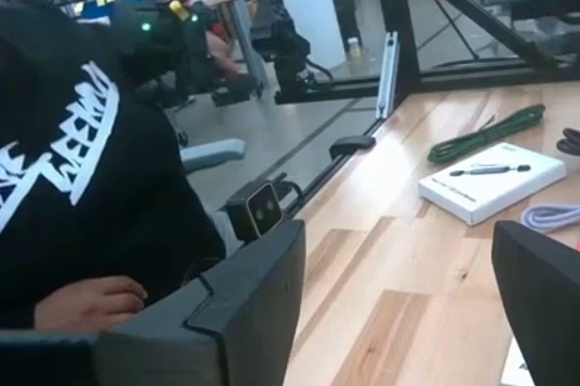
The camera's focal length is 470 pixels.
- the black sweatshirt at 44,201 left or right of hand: left
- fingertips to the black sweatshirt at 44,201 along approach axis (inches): 11
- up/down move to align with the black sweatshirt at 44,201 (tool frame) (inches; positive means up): -5
